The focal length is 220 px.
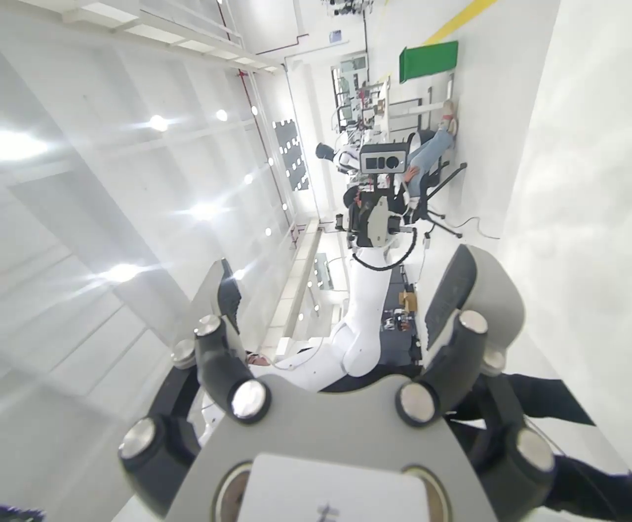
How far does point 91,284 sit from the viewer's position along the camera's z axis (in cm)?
298.7

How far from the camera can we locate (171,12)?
12.845ft

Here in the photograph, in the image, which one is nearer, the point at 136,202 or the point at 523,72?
the point at 523,72

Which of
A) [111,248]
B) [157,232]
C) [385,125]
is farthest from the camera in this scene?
[157,232]

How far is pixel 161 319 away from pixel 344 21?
7194mm

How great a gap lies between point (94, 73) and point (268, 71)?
3902 millimetres

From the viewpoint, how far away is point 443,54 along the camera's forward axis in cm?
189.7

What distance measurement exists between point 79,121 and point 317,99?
4.694 metres

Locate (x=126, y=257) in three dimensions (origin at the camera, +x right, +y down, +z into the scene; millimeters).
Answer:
(-3201, 201, 3376)

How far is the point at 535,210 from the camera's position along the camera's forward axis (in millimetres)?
333

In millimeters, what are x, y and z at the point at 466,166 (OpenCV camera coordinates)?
(1172, -691, 1950)

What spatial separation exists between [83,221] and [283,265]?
4.045 meters

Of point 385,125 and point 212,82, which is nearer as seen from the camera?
point 385,125

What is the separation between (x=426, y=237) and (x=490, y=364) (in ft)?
11.599

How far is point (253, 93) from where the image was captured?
6.016 meters

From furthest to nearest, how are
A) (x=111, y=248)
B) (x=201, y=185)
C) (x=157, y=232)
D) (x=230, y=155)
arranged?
(x=230, y=155) → (x=201, y=185) → (x=157, y=232) → (x=111, y=248)

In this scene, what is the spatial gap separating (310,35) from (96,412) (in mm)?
8029

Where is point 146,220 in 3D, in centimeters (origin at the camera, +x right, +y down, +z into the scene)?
(-309.4, -38.5, 361.9)

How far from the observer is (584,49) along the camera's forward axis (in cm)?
24.4

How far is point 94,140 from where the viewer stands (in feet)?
10.268

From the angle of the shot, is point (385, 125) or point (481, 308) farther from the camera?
point (385, 125)

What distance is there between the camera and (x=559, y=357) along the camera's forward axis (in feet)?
1.006

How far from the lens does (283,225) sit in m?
6.791
